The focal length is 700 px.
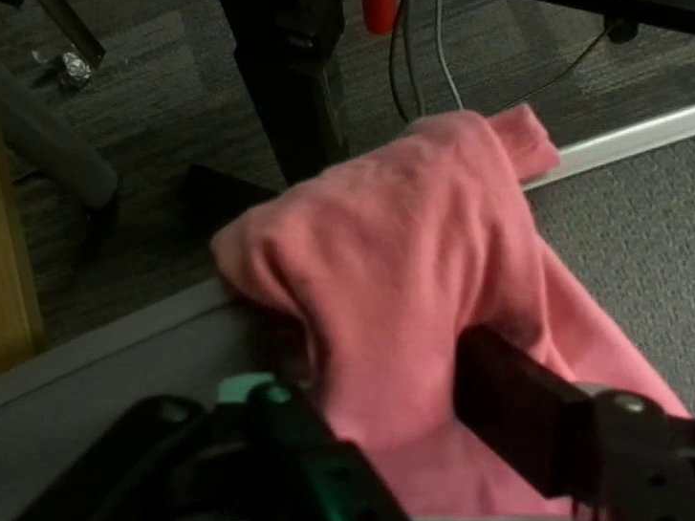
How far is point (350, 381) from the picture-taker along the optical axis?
151mm

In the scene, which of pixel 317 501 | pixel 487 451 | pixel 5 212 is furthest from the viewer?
pixel 5 212

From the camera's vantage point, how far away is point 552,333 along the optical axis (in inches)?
6.37

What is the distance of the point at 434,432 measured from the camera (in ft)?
0.51

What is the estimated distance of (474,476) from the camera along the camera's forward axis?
0.515ft

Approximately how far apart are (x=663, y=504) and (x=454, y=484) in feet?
0.21

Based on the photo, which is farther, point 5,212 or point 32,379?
point 5,212

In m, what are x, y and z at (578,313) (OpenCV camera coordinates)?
(0.050, 0.012, 0.161)

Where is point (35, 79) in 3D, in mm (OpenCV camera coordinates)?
(-692, -403, 1489)

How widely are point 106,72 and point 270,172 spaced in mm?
452

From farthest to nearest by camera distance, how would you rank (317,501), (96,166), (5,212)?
(96,166), (5,212), (317,501)

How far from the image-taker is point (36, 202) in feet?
4.65

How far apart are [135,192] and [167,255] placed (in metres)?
0.16

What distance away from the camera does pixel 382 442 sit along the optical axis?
0.15 meters

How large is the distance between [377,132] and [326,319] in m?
1.21

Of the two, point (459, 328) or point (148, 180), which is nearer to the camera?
point (459, 328)

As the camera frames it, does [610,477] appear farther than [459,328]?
No

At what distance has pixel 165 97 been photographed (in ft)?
4.74

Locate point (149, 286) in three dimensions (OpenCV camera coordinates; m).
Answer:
(-0.389, 0.051, 1.341)

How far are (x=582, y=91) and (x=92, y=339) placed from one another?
1349mm

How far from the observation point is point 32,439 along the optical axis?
0.17 metres

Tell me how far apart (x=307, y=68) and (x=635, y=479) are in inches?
13.14

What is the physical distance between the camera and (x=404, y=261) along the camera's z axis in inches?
6.02
